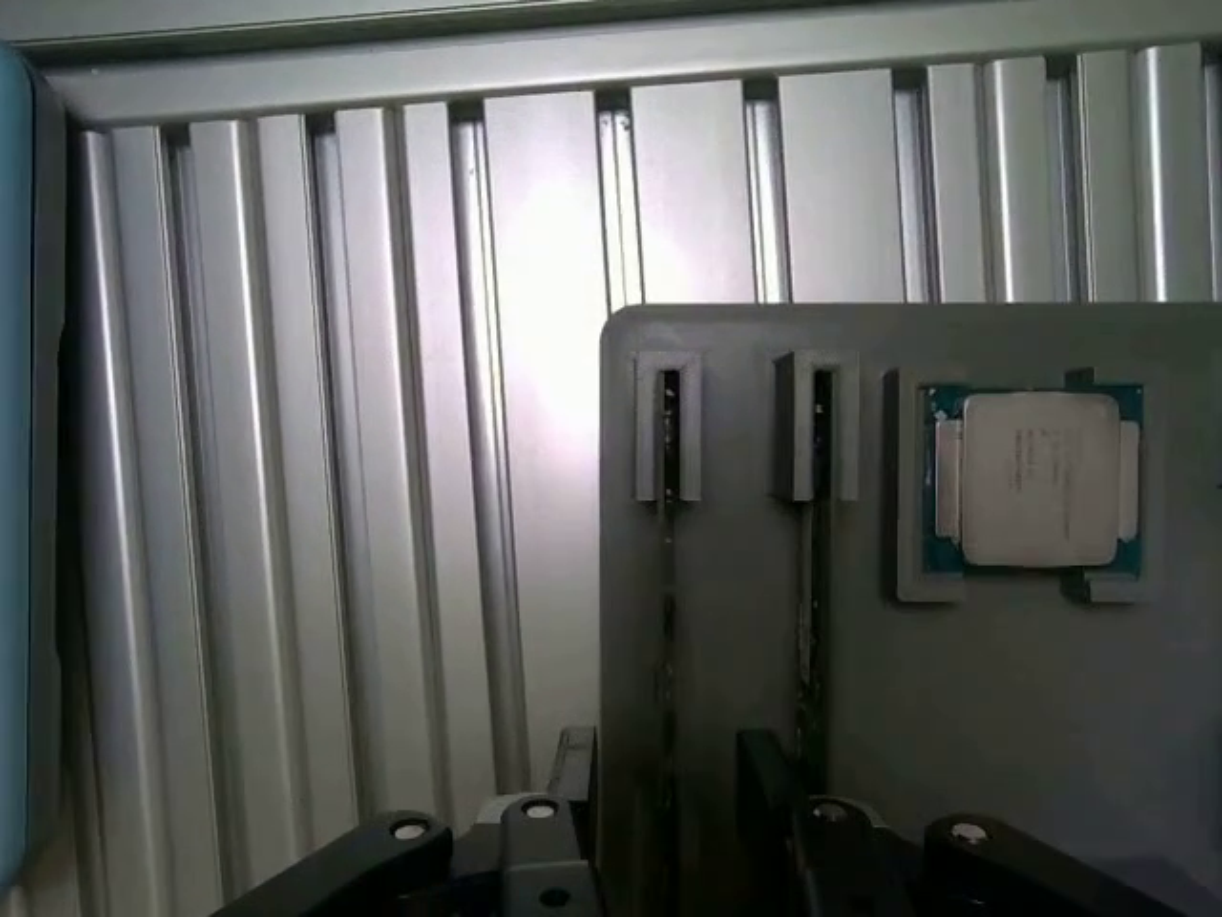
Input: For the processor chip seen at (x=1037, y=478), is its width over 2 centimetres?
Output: yes
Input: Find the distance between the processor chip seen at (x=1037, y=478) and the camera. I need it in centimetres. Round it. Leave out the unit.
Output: 18
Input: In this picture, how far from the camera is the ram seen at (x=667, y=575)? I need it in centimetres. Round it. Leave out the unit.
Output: 19
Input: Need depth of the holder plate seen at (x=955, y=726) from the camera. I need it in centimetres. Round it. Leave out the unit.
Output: 20
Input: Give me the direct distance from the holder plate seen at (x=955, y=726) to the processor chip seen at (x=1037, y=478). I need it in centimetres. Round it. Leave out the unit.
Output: 7
